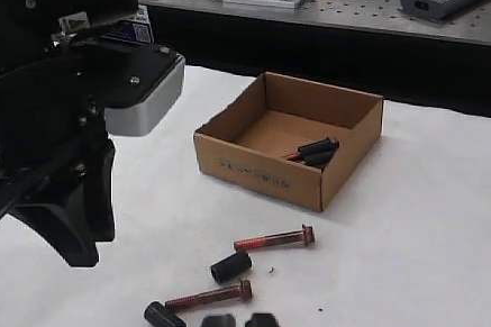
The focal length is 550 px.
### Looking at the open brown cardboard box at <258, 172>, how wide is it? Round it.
Around 6 in, I'd say.

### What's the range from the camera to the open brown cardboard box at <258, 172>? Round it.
Its depth is about 22 in.

